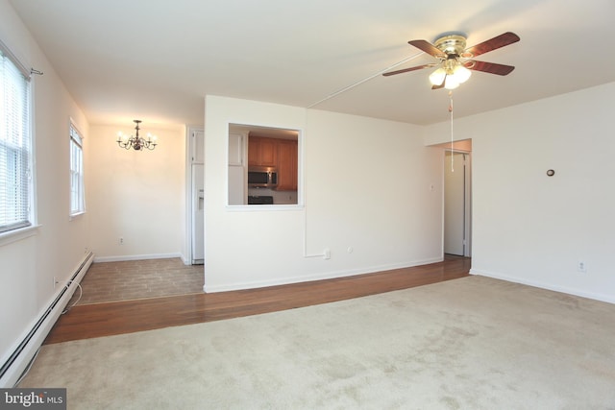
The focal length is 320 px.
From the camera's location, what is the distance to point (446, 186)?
7.12 m

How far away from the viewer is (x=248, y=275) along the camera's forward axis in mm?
4359

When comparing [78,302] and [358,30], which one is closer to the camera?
[358,30]

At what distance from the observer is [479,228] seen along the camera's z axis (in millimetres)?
5078

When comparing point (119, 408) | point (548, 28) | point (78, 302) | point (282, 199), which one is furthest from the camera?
point (282, 199)

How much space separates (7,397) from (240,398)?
4.38 feet

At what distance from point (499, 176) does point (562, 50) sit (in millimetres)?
2321

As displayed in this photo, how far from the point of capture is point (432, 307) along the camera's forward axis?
3.53m

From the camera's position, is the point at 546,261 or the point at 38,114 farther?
the point at 546,261

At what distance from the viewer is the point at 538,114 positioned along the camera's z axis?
4305mm

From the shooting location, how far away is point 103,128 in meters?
6.00

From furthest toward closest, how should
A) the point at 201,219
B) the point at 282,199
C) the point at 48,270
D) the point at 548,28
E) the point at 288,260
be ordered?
the point at 282,199
the point at 201,219
the point at 288,260
the point at 48,270
the point at 548,28

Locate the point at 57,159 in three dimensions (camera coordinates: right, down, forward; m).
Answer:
(-2.69, -0.49, 3.43)

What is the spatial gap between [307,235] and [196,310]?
191cm

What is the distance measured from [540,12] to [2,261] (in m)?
3.96

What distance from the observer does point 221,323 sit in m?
3.08

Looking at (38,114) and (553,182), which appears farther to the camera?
(553,182)

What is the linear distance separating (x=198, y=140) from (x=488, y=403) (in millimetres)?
5511

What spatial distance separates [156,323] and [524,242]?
15.7ft

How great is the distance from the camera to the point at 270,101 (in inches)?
171

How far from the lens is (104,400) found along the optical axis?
1.88m

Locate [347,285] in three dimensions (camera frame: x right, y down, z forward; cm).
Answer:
(56, 113, 447)

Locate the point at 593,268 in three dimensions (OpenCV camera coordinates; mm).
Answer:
(3446, 765, 3842)
